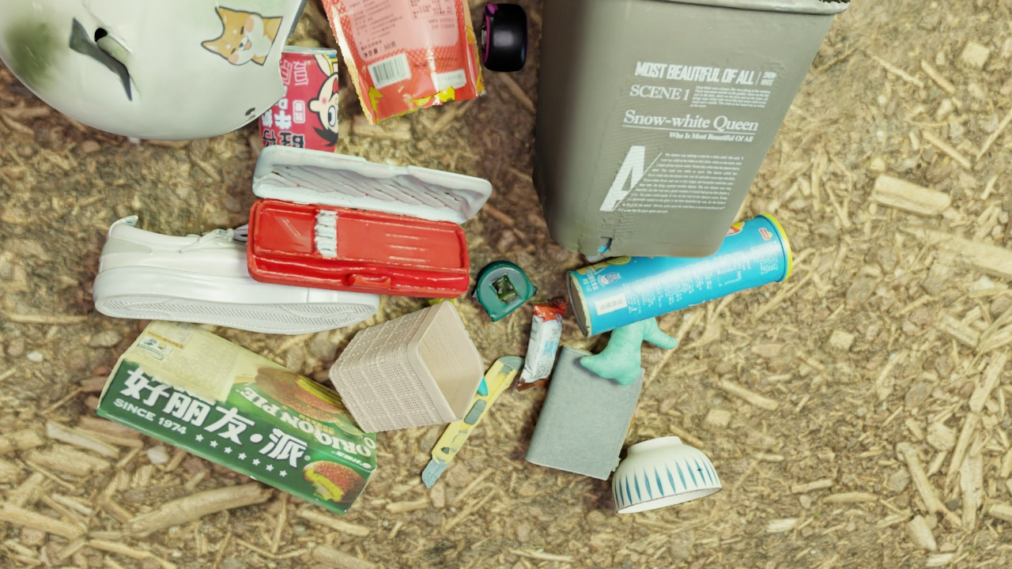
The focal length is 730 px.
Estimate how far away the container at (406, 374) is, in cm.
69.2
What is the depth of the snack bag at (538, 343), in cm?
75.2
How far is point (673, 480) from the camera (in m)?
0.761
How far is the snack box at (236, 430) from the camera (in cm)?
68.4
